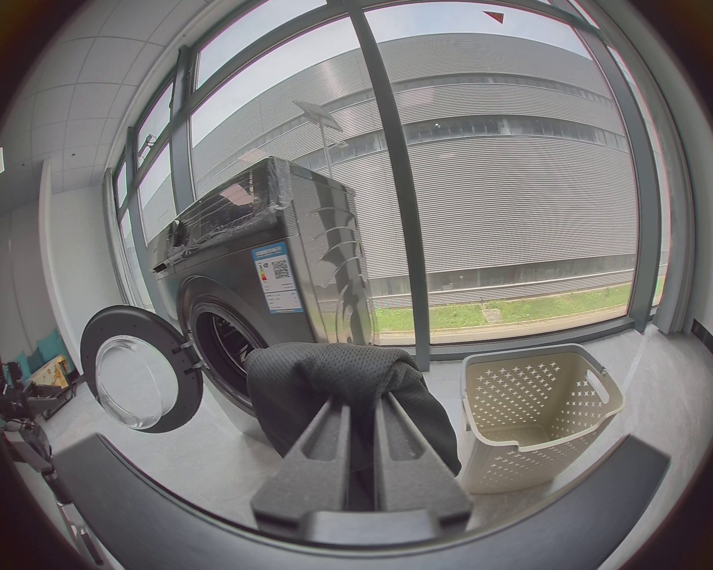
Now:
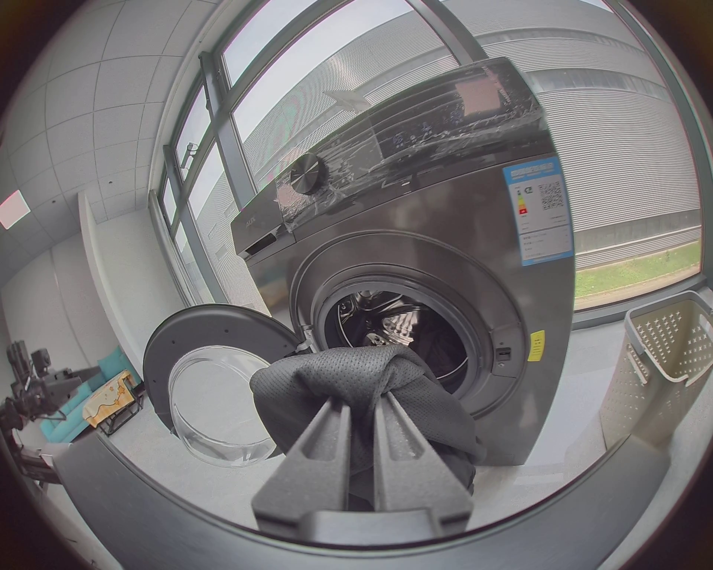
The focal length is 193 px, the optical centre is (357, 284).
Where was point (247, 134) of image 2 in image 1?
[198, 140]
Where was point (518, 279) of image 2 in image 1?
[272, 322]
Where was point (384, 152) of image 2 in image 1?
[202, 232]
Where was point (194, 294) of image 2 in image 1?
[130, 282]
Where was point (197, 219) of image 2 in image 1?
[143, 209]
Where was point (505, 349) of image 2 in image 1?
hidden
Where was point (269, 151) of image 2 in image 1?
[211, 162]
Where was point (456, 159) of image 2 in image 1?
[229, 242]
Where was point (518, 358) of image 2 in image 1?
hidden
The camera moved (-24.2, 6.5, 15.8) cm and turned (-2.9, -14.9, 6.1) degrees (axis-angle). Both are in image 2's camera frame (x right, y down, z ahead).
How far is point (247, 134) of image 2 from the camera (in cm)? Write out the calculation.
Same point in image 1: (198, 140)
Lens distortion: too large to triangulate
Depth by eye ≈ 107.8 cm
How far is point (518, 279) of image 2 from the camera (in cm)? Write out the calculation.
Same point in image 1: (272, 322)
Lens distortion: too large to triangulate
Depth by eye ≈ 18.6 cm
